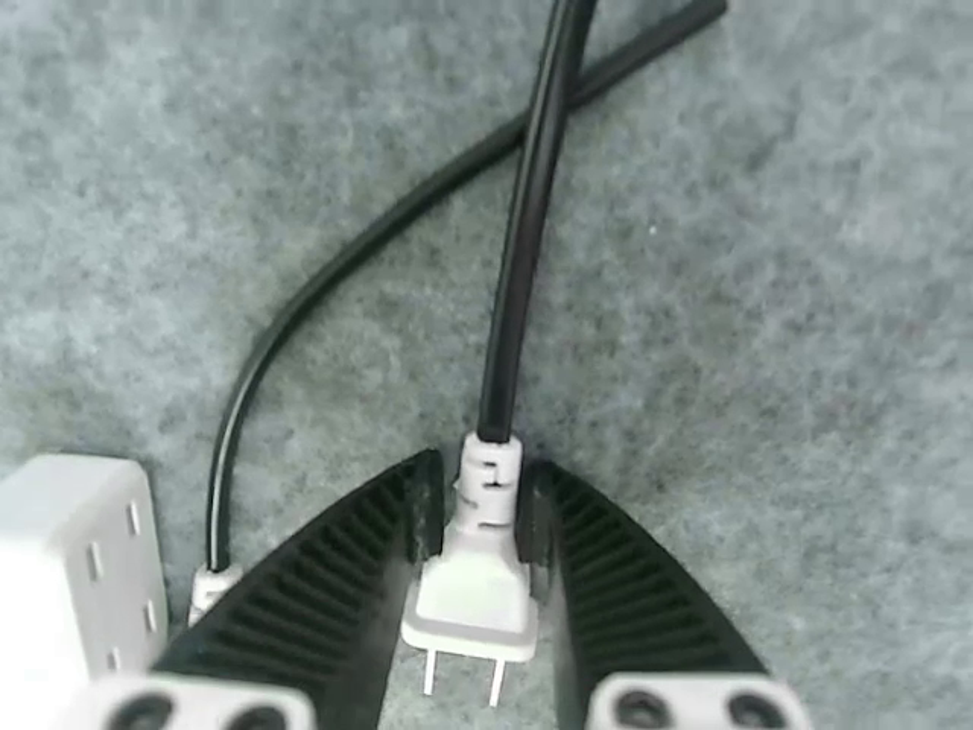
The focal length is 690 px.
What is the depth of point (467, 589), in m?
0.12
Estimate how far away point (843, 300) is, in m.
0.11
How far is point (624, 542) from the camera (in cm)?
10.2
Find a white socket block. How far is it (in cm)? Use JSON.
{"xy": [82, 607], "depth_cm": 11.3}
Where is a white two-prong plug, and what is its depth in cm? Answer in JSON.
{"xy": [472, 607], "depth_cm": 12.2}
